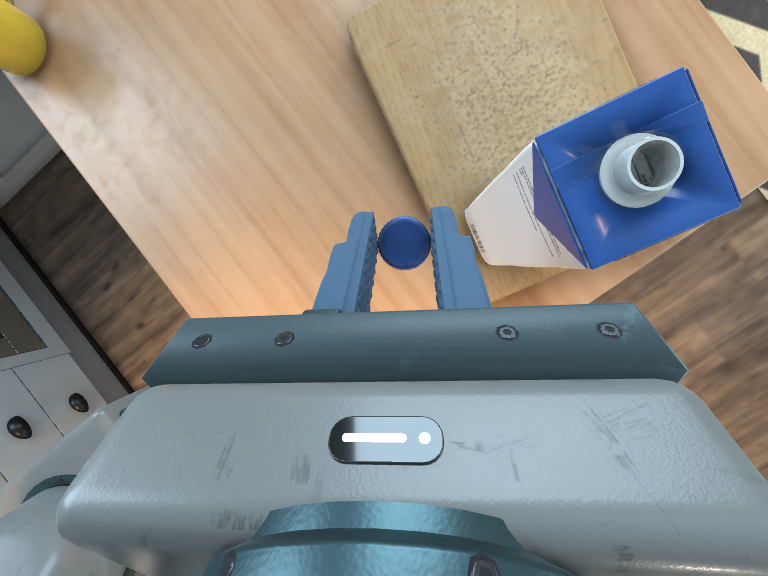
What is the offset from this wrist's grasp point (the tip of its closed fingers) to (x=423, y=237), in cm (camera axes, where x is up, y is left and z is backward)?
(-0.6, -0.9, 0.5)

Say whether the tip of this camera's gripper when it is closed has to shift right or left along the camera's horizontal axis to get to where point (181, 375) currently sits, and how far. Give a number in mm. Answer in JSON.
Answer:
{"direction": "left", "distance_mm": 54}

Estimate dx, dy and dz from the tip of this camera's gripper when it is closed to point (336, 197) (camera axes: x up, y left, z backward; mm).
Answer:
(82, 68, -239)

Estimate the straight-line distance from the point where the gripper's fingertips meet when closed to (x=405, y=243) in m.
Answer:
0.009

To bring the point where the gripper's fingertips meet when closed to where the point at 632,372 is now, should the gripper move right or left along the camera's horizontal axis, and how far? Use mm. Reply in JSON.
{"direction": "right", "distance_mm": 36}

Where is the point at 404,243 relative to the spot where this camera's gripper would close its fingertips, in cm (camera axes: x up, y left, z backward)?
(-0.9, 0.0, 0.3)

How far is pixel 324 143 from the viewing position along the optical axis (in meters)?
0.40

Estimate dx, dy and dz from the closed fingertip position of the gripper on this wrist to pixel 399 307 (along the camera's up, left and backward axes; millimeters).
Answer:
(-55, -10, -243)

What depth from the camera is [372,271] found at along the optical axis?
0.463 feet

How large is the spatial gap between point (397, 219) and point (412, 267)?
0.02 meters

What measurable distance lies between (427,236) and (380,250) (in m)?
0.02

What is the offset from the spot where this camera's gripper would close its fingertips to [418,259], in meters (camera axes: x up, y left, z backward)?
(-0.016, -0.007, 0.004)

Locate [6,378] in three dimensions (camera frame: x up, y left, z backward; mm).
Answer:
(-301, 1258, -1077)

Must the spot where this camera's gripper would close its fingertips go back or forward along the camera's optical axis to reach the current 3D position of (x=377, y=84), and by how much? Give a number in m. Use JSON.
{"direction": "forward", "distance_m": 0.203}

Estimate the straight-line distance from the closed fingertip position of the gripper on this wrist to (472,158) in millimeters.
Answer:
247

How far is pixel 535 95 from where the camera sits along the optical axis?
34.9 centimetres

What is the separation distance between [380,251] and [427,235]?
0.079 ft

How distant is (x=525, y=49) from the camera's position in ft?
1.14

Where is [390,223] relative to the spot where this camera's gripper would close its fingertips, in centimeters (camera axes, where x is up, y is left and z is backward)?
(0.1, 0.6, 0.4)

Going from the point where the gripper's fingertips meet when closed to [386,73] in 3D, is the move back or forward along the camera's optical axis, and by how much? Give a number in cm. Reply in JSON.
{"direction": "forward", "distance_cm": 20.1}
